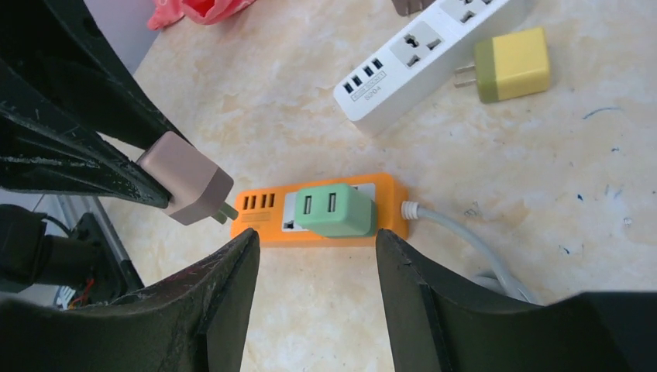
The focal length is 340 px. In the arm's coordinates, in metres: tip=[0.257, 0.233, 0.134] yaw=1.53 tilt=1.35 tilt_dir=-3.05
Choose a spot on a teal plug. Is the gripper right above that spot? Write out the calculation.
Teal plug: at (334, 208)
Spot straight below the gripper: (406, 277)
Gap right in the image ≈ -0.016 m
Gap up in the image ≈ 0.030 m
Image right, in the arm's axes = (cos(yaw), sin(yaw)) = (cos(1.53), sin(1.53)) = (0.041, 0.999)
Image up, in the arm's axes = (-sin(yaw), cos(yaw)) = (-0.999, 0.041)
Move = gap right × image right + gap up × image up = -0.016 × (0.041, 0.999) + 0.030 × (-0.999, 0.041) = (-0.031, -0.015) m
New position = tip + move = (0.257, 0.233) + (-0.031, -0.015) = (0.226, 0.218) m
Distance to move = √((-0.031)² + (-0.015)²) = 0.034 m
Lined up (within 0.02 m)? 0.034 ≥ 0.02, so no
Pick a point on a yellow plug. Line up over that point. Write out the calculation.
Yellow plug: at (512, 60)
Spot straight below the gripper: (406, 277)
Gap right in the image ≈ 0.100 m
Gap up in the image ≈ 0.129 m
Image right, in the arm's axes = (cos(yaw), sin(yaw)) = (cos(1.53), sin(1.53)) = (0.041, 0.999)
Image up, in the arm's axes = (-sin(yaw), cos(yaw)) = (-0.999, 0.041)
Move = gap right × image right + gap up × image up = 0.100 × (0.041, 0.999) + 0.129 × (-0.999, 0.041) = (-0.125, 0.105) m
New position = tip + move = (0.257, 0.233) + (-0.125, 0.105) = (0.132, 0.338) m
Distance to move = √((-0.125)² + 0.105²) = 0.163 m
Lined up already (within 0.02 m)? 0.163 ≥ 0.02, so no
